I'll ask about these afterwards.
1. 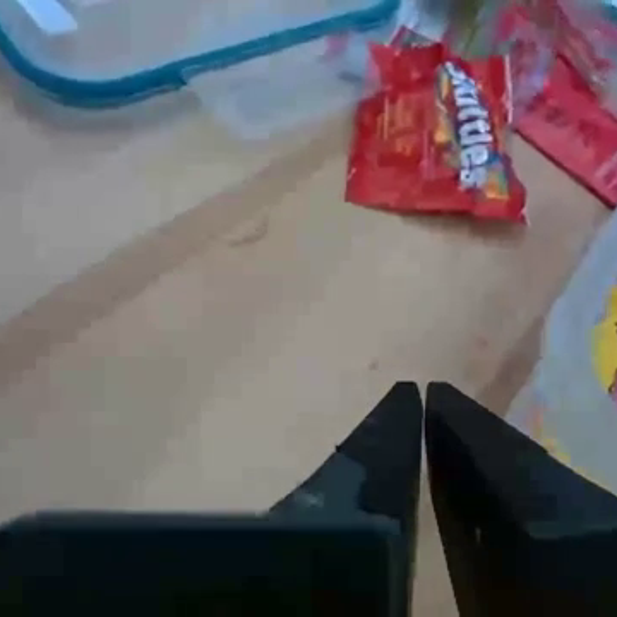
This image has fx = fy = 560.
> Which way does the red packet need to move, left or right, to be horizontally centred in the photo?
left
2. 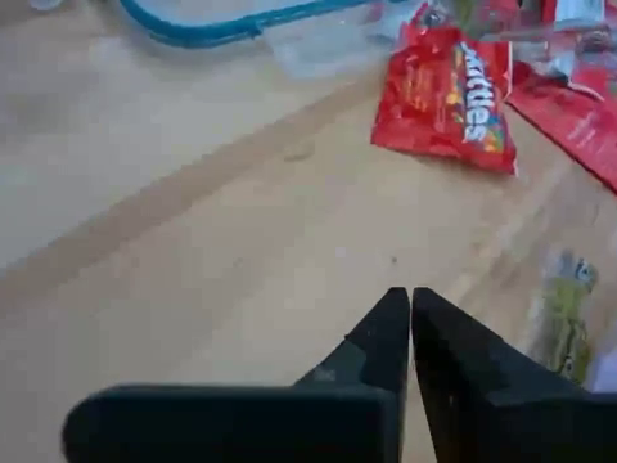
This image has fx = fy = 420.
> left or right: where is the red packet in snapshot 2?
right
